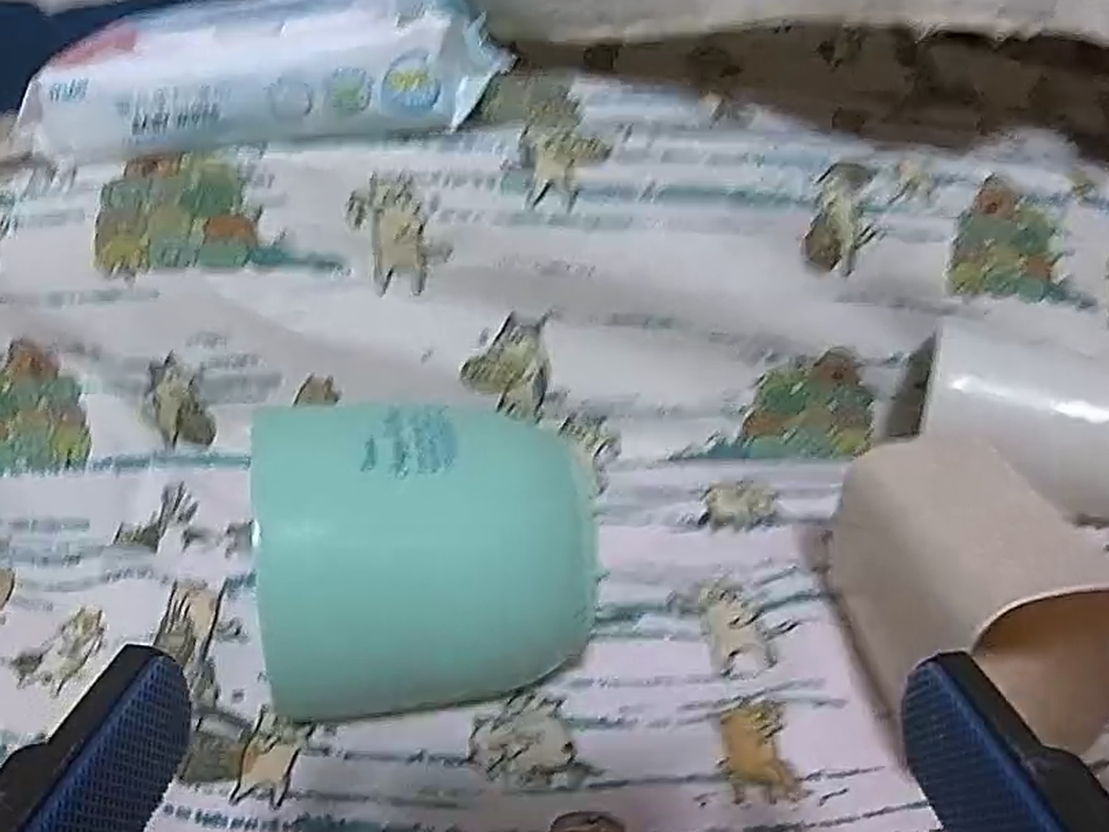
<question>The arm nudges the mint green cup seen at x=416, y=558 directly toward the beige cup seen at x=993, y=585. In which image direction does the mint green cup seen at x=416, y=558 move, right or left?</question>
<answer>Right.</answer>
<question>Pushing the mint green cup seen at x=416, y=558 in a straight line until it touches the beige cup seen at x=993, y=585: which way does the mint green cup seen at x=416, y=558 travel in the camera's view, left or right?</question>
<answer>Right.</answer>
